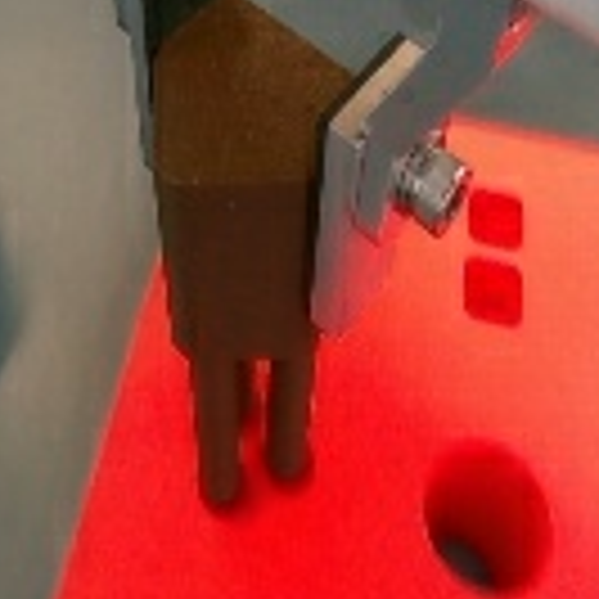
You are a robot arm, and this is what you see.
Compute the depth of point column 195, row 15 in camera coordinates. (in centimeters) 14.4 centimeters
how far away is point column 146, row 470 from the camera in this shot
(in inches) 8.0 inches
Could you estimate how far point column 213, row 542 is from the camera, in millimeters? 193 millimeters
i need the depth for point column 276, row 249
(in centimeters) 13.5 centimeters
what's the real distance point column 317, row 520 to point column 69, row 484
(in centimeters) 10.5 centimeters
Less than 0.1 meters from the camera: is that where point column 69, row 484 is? nope
